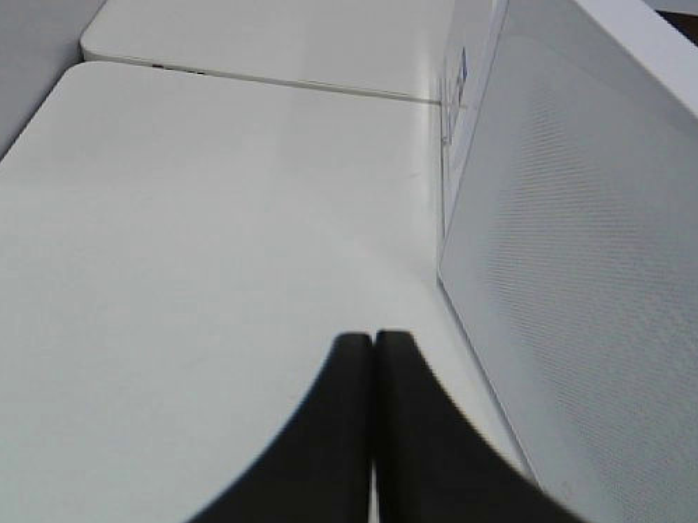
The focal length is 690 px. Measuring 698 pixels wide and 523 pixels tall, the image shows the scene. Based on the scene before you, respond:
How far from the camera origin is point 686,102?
23.4 cm

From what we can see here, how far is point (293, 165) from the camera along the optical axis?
56.9cm

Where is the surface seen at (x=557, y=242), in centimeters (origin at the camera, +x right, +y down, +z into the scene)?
(10.0, -0.9, 32.9)

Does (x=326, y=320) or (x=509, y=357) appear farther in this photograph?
(x=326, y=320)

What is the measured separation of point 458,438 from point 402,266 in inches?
16.69

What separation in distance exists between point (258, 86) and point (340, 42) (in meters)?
0.110

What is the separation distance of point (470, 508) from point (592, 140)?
0.246 metres

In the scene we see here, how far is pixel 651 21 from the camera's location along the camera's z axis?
0.891 feet

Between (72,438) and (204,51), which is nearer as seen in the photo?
(72,438)

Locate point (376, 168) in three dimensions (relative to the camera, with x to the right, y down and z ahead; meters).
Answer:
(0.023, -0.078, 0.574)

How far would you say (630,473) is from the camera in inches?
12.33

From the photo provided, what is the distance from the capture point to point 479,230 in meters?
0.412

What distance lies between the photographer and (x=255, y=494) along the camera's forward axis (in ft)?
0.242

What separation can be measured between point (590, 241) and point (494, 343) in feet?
0.454

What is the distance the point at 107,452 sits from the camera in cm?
40.7

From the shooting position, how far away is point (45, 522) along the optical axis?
38.2 cm

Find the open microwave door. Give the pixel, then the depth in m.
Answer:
(628, 320), 0.289 m

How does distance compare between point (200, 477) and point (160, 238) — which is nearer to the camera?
point (200, 477)
